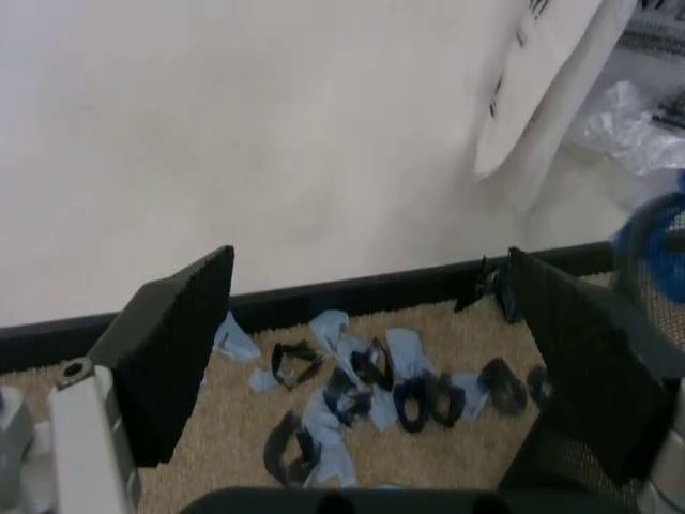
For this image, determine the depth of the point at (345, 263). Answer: 445 mm
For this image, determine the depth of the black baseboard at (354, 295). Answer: 465 mm
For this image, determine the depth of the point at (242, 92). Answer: 309 mm
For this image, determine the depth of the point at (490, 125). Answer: 347 mm
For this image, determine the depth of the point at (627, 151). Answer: 369 mm
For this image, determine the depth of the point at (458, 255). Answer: 486 mm
